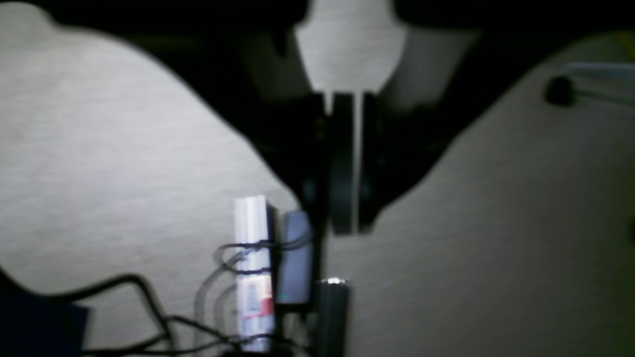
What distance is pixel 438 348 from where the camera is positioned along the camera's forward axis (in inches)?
26.11

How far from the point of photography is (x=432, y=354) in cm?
66.0

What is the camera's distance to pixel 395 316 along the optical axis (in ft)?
2.25

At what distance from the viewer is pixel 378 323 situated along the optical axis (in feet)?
2.24
